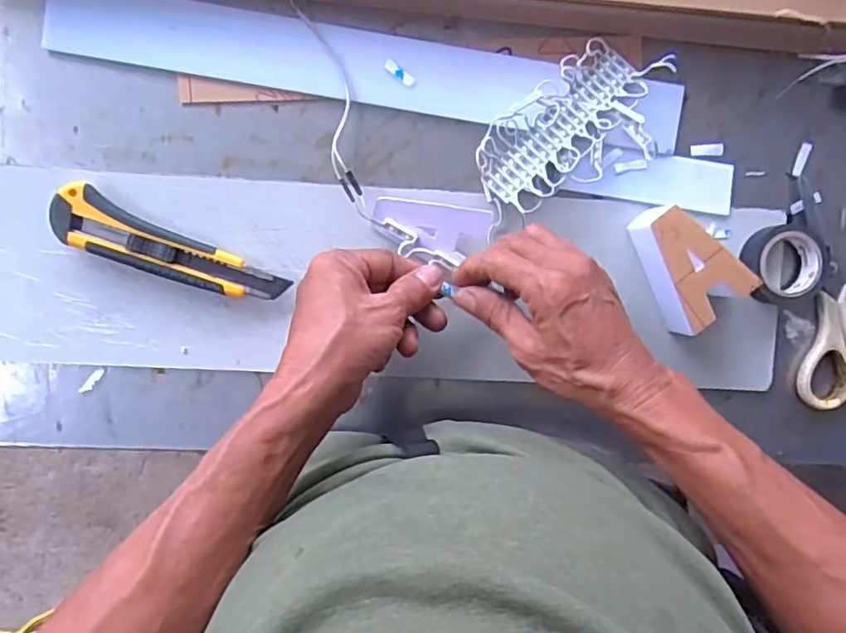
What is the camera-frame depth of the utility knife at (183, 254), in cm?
42.6
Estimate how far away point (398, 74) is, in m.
0.433
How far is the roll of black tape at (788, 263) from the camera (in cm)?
45.7
